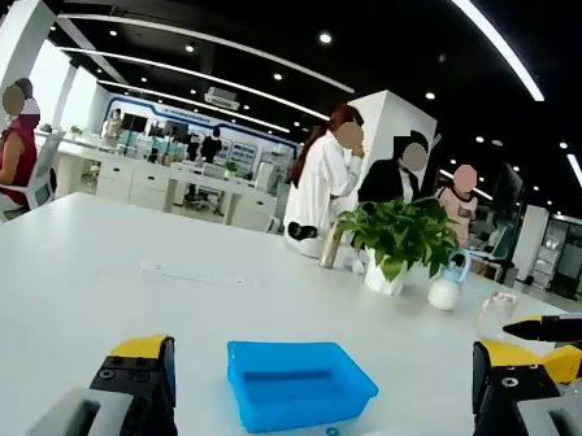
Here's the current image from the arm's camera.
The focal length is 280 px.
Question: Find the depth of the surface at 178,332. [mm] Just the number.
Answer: 385

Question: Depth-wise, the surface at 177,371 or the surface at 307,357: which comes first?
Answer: surface at 177,371

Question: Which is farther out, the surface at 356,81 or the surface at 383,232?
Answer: surface at 356,81

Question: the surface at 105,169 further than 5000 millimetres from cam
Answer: no

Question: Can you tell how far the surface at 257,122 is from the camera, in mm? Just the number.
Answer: 5012

